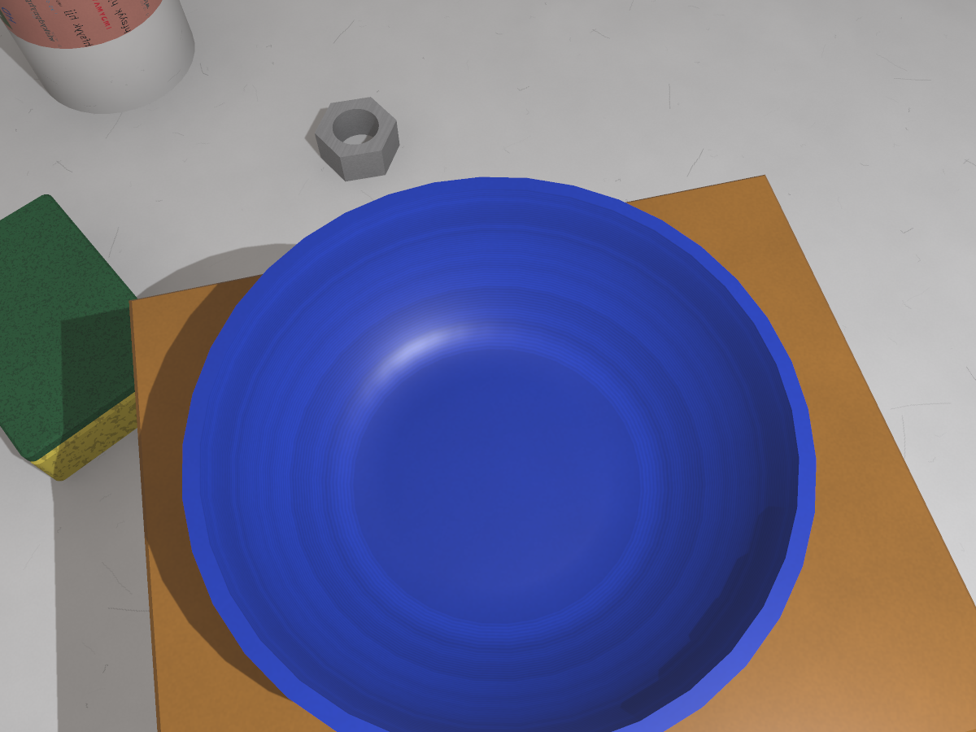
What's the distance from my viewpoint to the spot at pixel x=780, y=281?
About 202 mm.

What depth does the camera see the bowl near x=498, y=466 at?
About 177 mm.

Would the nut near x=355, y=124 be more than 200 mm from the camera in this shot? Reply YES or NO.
YES.

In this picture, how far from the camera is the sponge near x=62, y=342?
About 316 mm.

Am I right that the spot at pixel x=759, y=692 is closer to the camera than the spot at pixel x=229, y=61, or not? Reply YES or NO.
YES.

